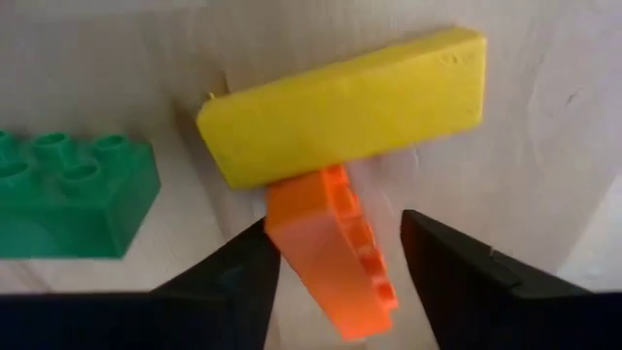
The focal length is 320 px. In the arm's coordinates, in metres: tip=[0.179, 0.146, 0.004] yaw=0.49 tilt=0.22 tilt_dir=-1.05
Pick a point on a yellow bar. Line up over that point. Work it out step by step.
Yellow bar: at (339, 105)
Going straight down, the gripper lands at: (343, 230)
Offset right in the picture ~ -0.003 m
Offset up in the picture ~ 0.045 m
Picture right, in the arm's axes = (cos(yaw), sin(yaw)) = (cos(0.49), sin(0.49)) = (0.882, 0.471)
Picture up, in the arm's axes = (-sin(yaw), cos(yaw)) = (-0.471, 0.882)
Move = offset right * picture right + offset up * picture up = -0.003 * (0.882, 0.471) + 0.045 * (-0.471, 0.882) = (-0.024, 0.038) m
New position = tip + move = (0.179, 0.146) + (-0.024, 0.038) = (0.155, 0.184) m
Length of the move = sqrt((-0.024)**2 + 0.038**2) = 0.045 m
Lined up to begin with (within 0.02 m)? 0.045 >= 0.02, so no
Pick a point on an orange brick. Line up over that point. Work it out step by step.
Orange brick: at (328, 242)
Going straight down, the gripper lands at: (343, 230)
Offset right in the picture ~ -0.006 m
Offset up in the picture ~ 0.011 m (as if seen from straight overhead; perspective puts the point's pixel below the landing spot)
Picture right, in the arm's axes = (cos(yaw), sin(yaw)) = (cos(0.49), sin(0.49)) = (0.882, 0.471)
Picture up, in the arm's axes = (-sin(yaw), cos(yaw)) = (-0.471, 0.882)
Move = offset right * picture right + offset up * picture up = -0.006 * (0.882, 0.471) + 0.011 * (-0.471, 0.882) = (-0.010, 0.007) m
New position = tip + move = (0.179, 0.146) + (-0.010, 0.007) = (0.169, 0.153) m
Length of the move = sqrt((-0.010)**2 + 0.007**2) = 0.012 m
Lined up to begin with (within 0.02 m)? 0.012 < 0.02, so yes
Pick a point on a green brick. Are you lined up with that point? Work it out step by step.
Green brick: at (67, 194)
Going straight down, the gripper lands at: (343, 230)
Offset right in the picture ~ -0.074 m
Offset up in the picture ~ 0.026 m
Picture right, in the arm's axes = (cos(yaw), sin(yaw)) = (cos(0.49), sin(0.49)) = (0.882, 0.471)
Picture up, in the arm's axes = (-sin(yaw), cos(yaw)) = (-0.471, 0.882)
Move = offset right * picture right + offset up * picture up = -0.074 * (0.882, 0.471) + 0.026 * (-0.471, 0.882) = (-0.078, -0.012) m
New position = tip + move = (0.179, 0.146) + (-0.078, -0.012) = (0.101, 0.134) m
Length of the move = sqrt((-0.078)**2 + (-0.012)**2) = 0.079 m
Lined up (within 0.02 m)? 0.079 >= 0.02, so no
